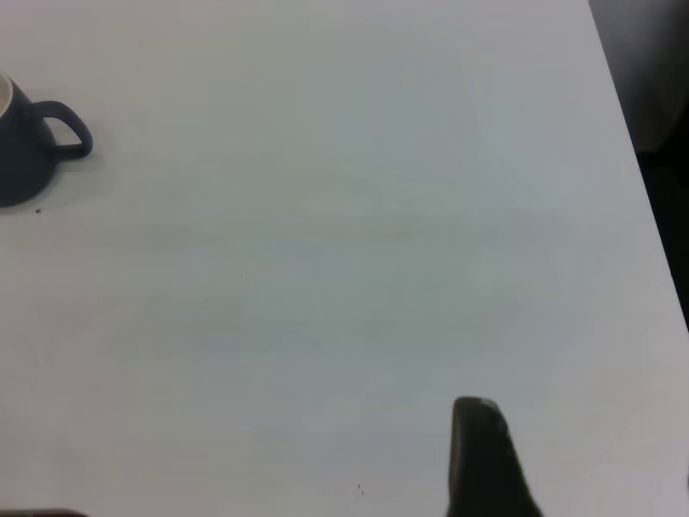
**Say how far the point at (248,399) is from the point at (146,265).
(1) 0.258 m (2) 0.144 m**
2

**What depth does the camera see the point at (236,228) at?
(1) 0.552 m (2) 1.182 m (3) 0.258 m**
1

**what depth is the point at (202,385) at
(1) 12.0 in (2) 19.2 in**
2

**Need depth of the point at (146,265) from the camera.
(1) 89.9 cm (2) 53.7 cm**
2

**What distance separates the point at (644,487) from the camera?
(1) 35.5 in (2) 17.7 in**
2

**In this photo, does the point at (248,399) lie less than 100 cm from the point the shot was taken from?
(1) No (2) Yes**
2

